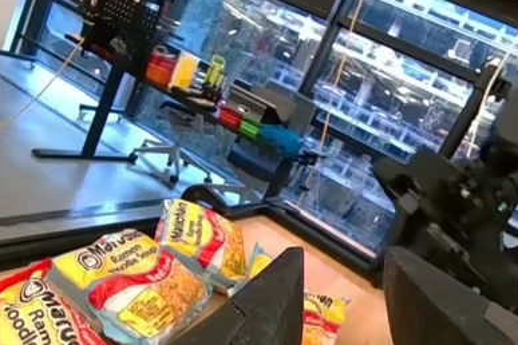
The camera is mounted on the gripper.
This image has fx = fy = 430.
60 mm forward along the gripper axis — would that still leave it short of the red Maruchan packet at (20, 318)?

Yes.

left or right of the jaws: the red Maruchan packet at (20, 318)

Left.

